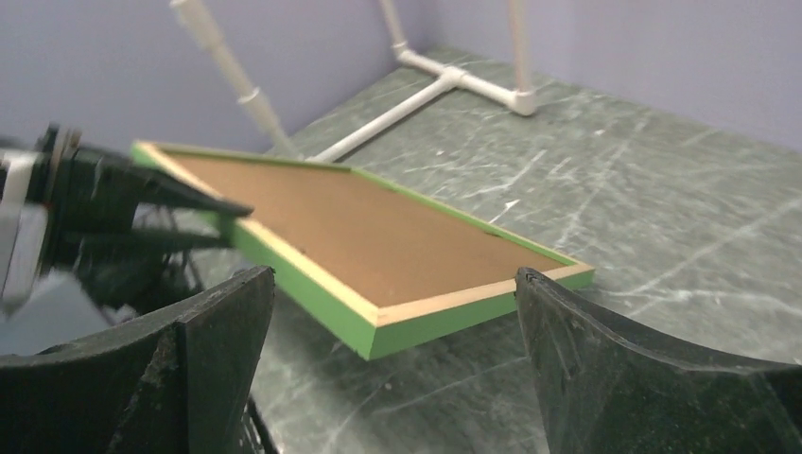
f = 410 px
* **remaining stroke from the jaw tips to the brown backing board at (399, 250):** 126mm
